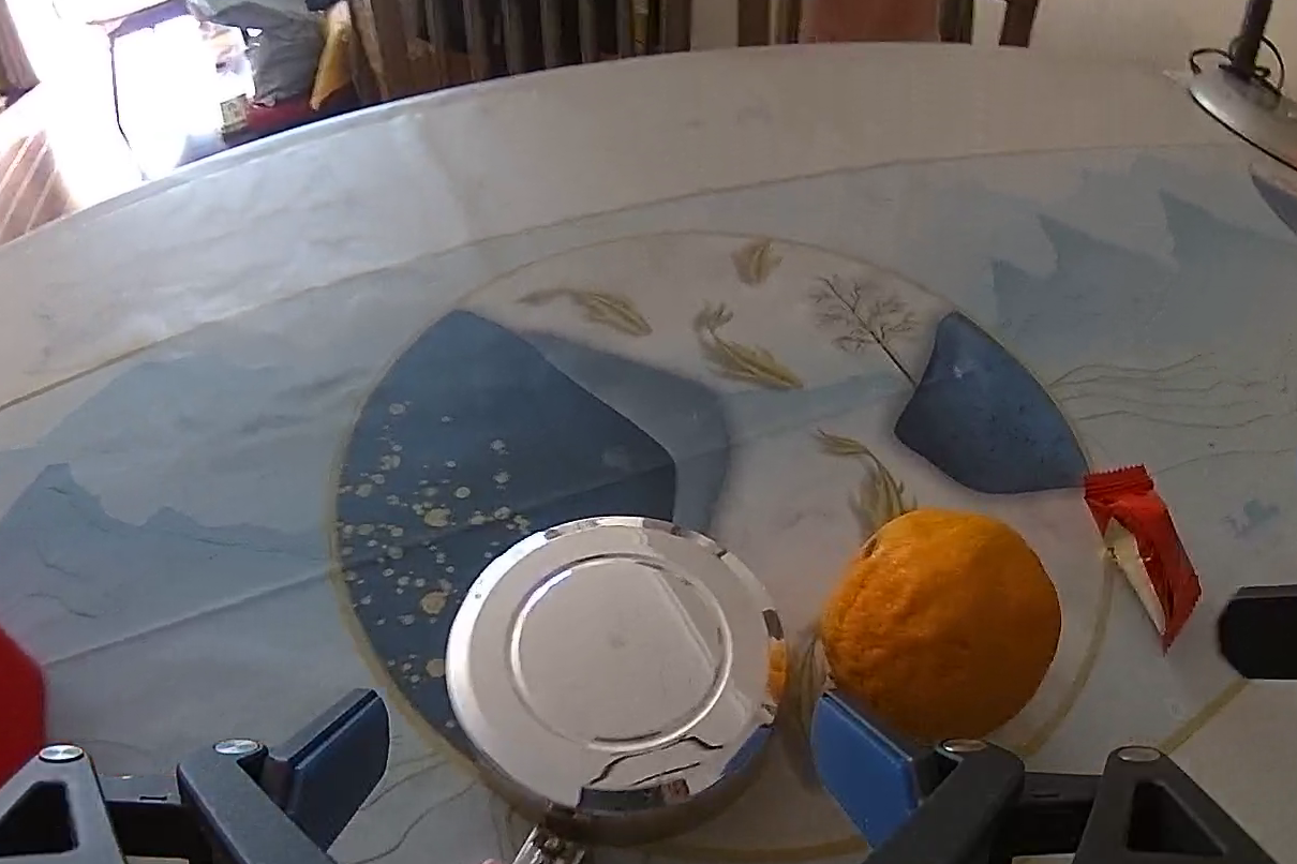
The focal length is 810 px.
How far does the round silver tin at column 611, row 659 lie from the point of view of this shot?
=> The camera is 0.174 m from the round silver tin at column 611, row 659.
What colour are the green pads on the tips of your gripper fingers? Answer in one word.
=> Blue
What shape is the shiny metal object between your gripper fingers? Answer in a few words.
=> Round, like a disc
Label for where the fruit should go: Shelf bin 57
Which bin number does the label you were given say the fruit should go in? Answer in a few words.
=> Shelf bin 57
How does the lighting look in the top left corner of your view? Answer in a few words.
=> Very bright and overexposed
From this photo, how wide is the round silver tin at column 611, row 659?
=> I'd say 0.073 m.
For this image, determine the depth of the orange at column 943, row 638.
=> That's 0.151 m.
